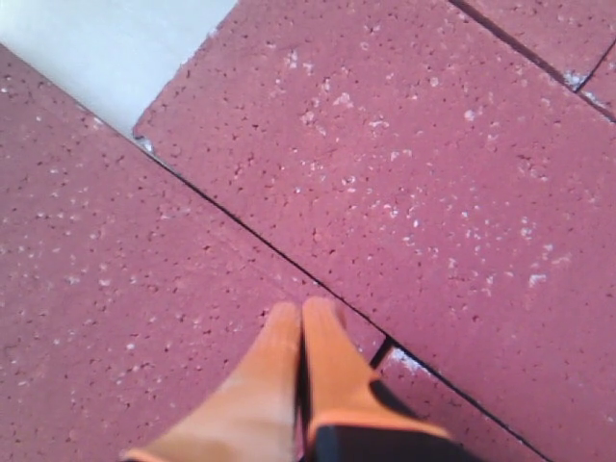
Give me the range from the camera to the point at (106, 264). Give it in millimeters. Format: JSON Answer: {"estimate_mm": 172}
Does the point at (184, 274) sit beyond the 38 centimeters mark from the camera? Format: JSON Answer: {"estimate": false}
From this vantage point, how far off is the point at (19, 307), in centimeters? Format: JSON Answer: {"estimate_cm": 17.0}
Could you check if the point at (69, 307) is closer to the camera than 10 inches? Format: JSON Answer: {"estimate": true}
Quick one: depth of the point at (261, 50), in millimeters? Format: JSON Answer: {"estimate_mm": 183}
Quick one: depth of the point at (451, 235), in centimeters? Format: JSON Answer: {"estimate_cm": 17.6}
